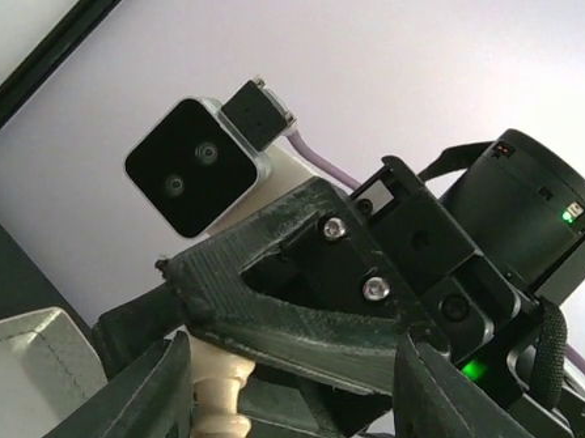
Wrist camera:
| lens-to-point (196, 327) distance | 9.3 cm |
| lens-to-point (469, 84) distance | 65.2 cm |
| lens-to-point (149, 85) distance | 71.4 cm |
